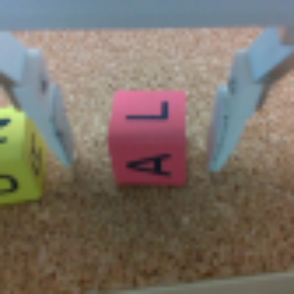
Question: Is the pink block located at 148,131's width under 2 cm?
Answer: nope

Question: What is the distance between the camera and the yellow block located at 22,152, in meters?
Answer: 0.17

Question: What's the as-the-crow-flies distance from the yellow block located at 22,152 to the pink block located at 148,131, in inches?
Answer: 2

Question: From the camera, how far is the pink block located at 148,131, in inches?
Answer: 7

